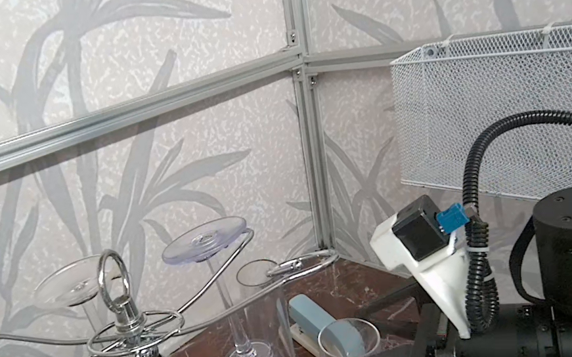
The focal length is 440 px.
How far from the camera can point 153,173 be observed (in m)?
0.727

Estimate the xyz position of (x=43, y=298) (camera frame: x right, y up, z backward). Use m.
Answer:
(-0.361, -0.166, -0.604)

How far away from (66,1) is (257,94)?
36.9cm

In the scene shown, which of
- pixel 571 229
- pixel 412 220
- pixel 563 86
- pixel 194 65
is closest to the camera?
pixel 571 229

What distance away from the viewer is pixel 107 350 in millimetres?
239

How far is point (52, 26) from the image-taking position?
0.598m

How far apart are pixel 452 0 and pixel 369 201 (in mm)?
368

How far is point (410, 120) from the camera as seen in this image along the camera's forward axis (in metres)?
0.700

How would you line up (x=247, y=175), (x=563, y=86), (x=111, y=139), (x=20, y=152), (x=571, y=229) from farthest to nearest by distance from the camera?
(x=247, y=175)
(x=111, y=139)
(x=563, y=86)
(x=20, y=152)
(x=571, y=229)

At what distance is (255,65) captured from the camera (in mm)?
832

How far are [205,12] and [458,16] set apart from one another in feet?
1.299

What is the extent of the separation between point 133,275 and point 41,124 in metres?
0.267

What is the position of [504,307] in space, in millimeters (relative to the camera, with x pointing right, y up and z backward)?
(155, -89, -327)

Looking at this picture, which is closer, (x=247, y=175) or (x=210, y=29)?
(x=210, y=29)

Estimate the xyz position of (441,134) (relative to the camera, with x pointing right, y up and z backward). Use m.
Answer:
(0.225, 0.056, -0.694)

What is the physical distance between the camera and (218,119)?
815 mm

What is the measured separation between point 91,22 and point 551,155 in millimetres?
643

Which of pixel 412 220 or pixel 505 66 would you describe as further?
pixel 505 66

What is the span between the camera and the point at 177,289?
30.69 inches

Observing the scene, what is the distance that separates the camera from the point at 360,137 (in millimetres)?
902

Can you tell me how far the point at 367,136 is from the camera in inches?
35.05

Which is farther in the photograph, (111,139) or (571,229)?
(111,139)

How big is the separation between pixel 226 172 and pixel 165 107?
185 millimetres
